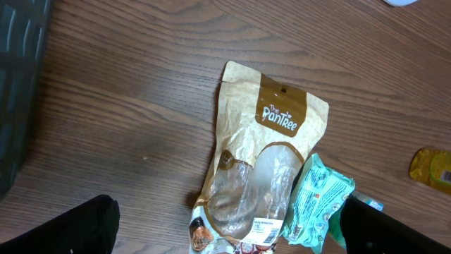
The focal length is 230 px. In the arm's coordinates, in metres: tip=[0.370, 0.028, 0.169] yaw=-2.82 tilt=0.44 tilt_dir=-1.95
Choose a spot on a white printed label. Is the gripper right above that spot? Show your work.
White printed label: pixel (262, 236)
Going straight down, the gripper lands at: (180, 137)
Error right in the picture ≈ 0.092 m
Error up in the picture ≈ -0.116 m
Picture right, in the arm's axes = (cos(yaw), sin(yaw)) = (cos(-2.82), sin(-2.82)) = (-0.949, -0.316)
Picture up, in the arm's axes = (-sin(yaw), cos(yaw)) = (0.316, -0.949)
Move = error right × picture right + error up × picture up = 0.092 × (-0.949, -0.316) + (-0.116) × (0.316, -0.949) = (-0.124, 0.081) m
Target = tip + move = (0.370, 0.028) + (-0.124, 0.081) = (0.246, 0.109) m
Distance to move = √((-0.124)² + 0.081²) = 0.148 m
Lined up (within 0.02 m)? 0.148 ≥ 0.02, so no
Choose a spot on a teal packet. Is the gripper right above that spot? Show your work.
Teal packet: pixel (323, 189)
Going straight down, the gripper lands at: (180, 137)
Error right in the picture ≈ 0.179 m
Error up in the picture ≈ -0.069 m
Picture right, in the arm's axes = (cos(yaw), sin(yaw)) = (cos(-2.82), sin(-2.82)) = (-0.949, -0.316)
Picture up, in the arm's axes = (-sin(yaw), cos(yaw)) = (0.316, -0.949)
Move = error right × picture right + error up × picture up = 0.179 × (-0.949, -0.316) + (-0.069) × (0.316, -0.949) = (-0.192, 0.009) m
Target = tip + move = (0.370, 0.028) + (-0.192, 0.009) = (0.178, 0.037) m
Distance to move = √((-0.192)² + 0.009²) = 0.192 m
Lined up (within 0.02 m)? 0.192 ≥ 0.02, so no
